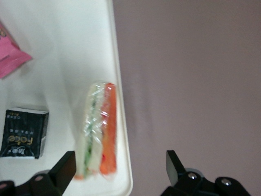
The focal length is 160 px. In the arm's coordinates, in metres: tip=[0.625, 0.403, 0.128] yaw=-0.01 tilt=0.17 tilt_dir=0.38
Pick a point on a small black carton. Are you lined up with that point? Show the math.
Small black carton: at (24, 133)
Going straight down, the gripper lands at: (116, 126)
Offset right in the image: about -0.136 m
Offset up in the image: about 0.002 m
Image right, in the arm's axes = (cos(yaw), sin(yaw)) = (cos(-0.01), sin(-0.01)) = (1.000, -0.010)
Image up, in the arm's axes = (-sin(yaw), cos(yaw)) = (0.010, 1.000)
Move = offset right * image right + offset up * image up = -0.136 * (1.000, -0.010) + 0.002 * (0.010, 1.000) = (-0.136, 0.003) m
Target = tip + move = (0.625, 0.403) + (-0.136, 0.003) = (0.489, 0.406) m
Length of the move = sqrt((-0.136)^2 + 0.003^2) = 0.136 m
Lined up (within 0.02 m)? 0.136 >= 0.02, so no
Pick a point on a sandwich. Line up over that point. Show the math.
Sandwich: at (100, 130)
Going straight down, the gripper lands at: (116, 126)
Offset right in the image: about -0.027 m
Offset up in the image: about -0.002 m
Image right, in the arm's axes = (cos(yaw), sin(yaw)) = (cos(-0.01), sin(-0.01)) = (1.000, -0.010)
Image up, in the arm's axes = (-sin(yaw), cos(yaw)) = (0.010, 1.000)
Move = offset right * image right + offset up * image up = -0.027 * (1.000, -0.010) + (-0.002) * (0.010, 1.000) = (-0.027, -0.002) m
Target = tip + move = (0.625, 0.403) + (-0.027, -0.002) = (0.598, 0.401) m
Length of the move = sqrt((-0.027)^2 + (-0.002)^2) = 0.027 m
Lined up before the move (within 0.02 m)? 0.027 >= 0.02, so no
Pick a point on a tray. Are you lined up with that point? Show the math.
Tray: at (61, 53)
Going straight down, the gripper lands at: (116, 126)
Offset right in the image: about -0.085 m
Offset up in the image: about 0.123 m
Image right, in the arm's axes = (cos(yaw), sin(yaw)) = (cos(-0.01), sin(-0.01)) = (1.000, -0.010)
Image up, in the arm's axes = (-sin(yaw), cos(yaw)) = (0.010, 1.000)
Move = offset right * image right + offset up * image up = -0.085 * (1.000, -0.010) + 0.123 * (0.010, 1.000) = (-0.084, 0.124) m
Target = tip + move = (0.625, 0.403) + (-0.084, 0.124) = (0.541, 0.527) m
Length of the move = sqrt((-0.084)^2 + 0.124^2) = 0.150 m
Lined up (within 0.02 m)? 0.150 >= 0.02, so no
